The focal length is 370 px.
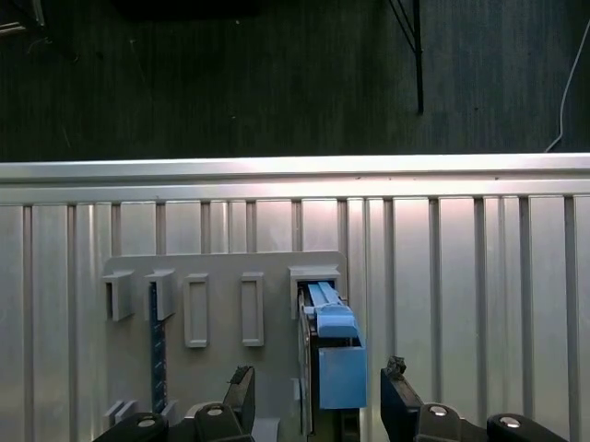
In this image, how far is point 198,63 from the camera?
3.738 feet

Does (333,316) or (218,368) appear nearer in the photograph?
(333,316)

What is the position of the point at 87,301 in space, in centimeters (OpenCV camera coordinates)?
(-18.0, 6.6, 31.3)

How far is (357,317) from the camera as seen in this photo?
1.019 feet

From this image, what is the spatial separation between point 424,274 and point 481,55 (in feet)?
3.74

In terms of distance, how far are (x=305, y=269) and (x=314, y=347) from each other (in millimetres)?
144

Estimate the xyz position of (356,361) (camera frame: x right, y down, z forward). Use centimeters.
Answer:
(2.7, 5.9, 15.8)

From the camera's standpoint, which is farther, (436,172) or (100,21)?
(100,21)

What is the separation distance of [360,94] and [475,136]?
389 millimetres

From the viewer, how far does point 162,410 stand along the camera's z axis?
0.29 meters

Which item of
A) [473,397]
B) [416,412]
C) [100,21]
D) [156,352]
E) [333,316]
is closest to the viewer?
[416,412]

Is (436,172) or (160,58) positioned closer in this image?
(436,172)

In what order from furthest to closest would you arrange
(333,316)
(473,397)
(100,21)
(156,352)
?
(100,21), (473,397), (156,352), (333,316)

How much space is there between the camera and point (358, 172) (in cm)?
31.6

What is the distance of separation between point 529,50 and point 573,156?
1.11m

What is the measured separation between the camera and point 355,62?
1.15 m

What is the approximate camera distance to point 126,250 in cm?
31.4

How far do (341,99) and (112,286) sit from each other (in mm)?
1007

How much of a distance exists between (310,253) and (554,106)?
1.25 metres

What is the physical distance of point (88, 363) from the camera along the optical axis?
31.3cm

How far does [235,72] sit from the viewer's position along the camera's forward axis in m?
1.14

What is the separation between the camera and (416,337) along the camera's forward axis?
31.3 cm

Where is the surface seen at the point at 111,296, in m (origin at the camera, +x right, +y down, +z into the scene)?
(-0.147, 0.057, 0.289)
